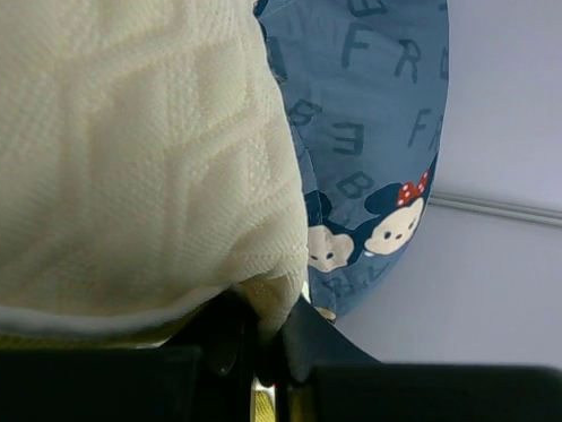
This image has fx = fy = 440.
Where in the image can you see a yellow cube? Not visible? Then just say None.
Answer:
None
